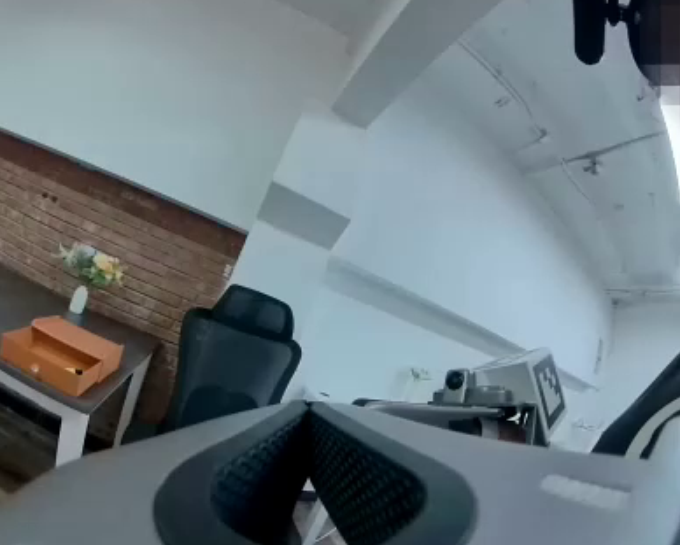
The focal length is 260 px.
nearer of the surface at <405, 445> and the surface at <344, 130>: The surface at <405, 445>.
nearer of the surface at <111, 149> and the surface at <533, 438>: The surface at <533, 438>.
camera depth of the surface at <169, 295>: 1129 mm.
the surface at <160, 251> depth from viewpoint: 1120 mm.
depth at the surface at <253, 76>: 1243 mm.
